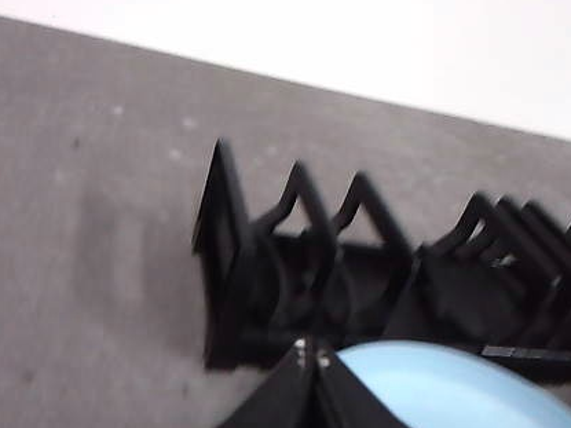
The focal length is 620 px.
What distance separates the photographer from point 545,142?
89.8 cm

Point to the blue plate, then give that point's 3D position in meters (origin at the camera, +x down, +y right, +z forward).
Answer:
[467, 408], at (0.112, 0.105, 0.354)

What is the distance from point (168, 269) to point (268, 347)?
0.322 ft

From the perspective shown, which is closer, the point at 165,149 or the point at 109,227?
the point at 109,227

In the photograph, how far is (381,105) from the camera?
2.724ft

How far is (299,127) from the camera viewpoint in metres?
0.680

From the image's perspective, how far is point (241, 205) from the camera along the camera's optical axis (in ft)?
1.124

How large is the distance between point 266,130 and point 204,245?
255mm

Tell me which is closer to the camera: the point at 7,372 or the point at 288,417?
the point at 288,417

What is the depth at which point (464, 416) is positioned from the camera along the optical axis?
352mm

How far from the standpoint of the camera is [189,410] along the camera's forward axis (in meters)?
0.307

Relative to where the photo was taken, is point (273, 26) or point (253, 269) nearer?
point (253, 269)

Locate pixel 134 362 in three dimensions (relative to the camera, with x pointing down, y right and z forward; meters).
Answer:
(0.077, -0.078, 0.325)

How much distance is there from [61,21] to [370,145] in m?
0.374

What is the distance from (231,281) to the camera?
0.314 metres

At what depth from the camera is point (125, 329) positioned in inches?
13.50

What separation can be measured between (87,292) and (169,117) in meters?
0.281

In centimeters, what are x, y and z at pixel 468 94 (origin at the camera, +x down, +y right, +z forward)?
(-16.8, 25.7, 87.5)

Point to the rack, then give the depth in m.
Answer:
(439, 284), 0.441 m
